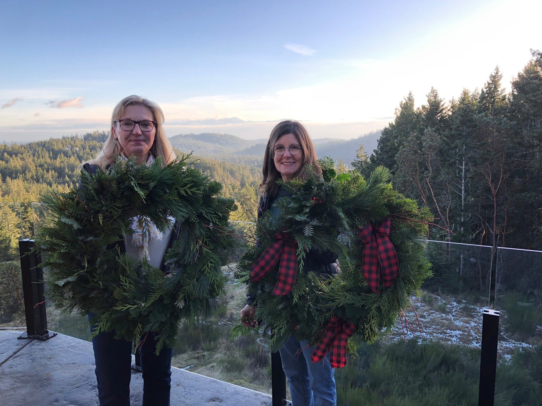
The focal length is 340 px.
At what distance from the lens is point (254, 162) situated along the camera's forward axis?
5934cm

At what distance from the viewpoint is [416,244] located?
153 centimetres

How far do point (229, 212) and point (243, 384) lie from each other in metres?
1.50

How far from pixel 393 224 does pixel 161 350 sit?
1299mm

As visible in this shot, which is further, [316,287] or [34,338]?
[34,338]

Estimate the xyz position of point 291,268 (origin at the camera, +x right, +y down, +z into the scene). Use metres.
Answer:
(0.09, 0.27, 1.44)

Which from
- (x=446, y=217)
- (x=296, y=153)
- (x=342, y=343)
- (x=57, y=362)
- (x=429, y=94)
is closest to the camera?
(x=342, y=343)

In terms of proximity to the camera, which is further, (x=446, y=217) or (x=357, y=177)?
(x=446, y=217)

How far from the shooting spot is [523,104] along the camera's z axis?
75.4ft

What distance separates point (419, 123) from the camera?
1145 inches

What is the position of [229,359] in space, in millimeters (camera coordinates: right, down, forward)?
(-306, 1147, 2516)

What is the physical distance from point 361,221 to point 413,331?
856mm

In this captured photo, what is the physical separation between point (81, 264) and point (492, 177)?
2539 cm

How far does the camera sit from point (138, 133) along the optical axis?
1782 mm

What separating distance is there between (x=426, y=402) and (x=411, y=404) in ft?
0.26

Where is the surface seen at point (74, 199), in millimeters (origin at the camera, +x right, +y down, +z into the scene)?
(-852, -15, 1497)

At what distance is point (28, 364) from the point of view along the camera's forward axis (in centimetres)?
280

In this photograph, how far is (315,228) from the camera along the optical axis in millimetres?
1463

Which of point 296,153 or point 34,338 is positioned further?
point 34,338

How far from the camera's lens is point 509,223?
21062 mm

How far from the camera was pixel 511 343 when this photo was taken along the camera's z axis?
67.6 inches

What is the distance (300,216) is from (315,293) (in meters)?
0.42

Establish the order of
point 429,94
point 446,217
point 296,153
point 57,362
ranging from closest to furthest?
point 296,153 → point 57,362 → point 446,217 → point 429,94
